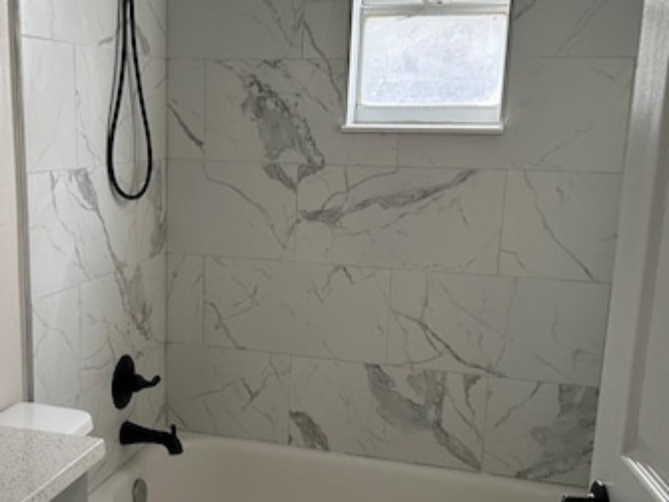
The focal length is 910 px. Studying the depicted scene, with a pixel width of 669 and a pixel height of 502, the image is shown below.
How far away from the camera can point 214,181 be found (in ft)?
9.85

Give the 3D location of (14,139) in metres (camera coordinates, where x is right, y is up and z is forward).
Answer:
(-0.75, 0.27, 2.10)

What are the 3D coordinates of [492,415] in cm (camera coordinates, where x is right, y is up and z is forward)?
(50, -52, 295)

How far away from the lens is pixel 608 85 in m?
2.73

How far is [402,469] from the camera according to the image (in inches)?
118

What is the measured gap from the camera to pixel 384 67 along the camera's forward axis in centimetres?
296

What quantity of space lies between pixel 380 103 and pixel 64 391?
4.42 feet

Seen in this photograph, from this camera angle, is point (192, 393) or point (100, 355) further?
point (192, 393)

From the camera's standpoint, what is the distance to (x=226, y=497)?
3109mm

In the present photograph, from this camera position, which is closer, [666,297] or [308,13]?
[666,297]

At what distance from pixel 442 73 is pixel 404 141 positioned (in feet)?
0.85

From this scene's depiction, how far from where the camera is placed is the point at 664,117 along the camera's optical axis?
116 cm

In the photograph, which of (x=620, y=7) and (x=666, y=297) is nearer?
(x=666, y=297)

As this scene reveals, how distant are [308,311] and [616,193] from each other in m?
1.00

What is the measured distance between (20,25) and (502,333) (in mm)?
1688

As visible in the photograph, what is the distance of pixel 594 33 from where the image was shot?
2710 millimetres

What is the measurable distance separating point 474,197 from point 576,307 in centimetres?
45

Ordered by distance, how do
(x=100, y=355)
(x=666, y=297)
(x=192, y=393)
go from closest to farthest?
(x=666, y=297) < (x=100, y=355) < (x=192, y=393)

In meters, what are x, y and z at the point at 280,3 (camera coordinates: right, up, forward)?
(-0.17, 0.77, 2.88)

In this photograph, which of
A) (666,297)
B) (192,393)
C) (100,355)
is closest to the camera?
(666,297)

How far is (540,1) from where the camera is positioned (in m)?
2.72

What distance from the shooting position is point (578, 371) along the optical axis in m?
2.87

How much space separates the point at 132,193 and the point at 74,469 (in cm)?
145
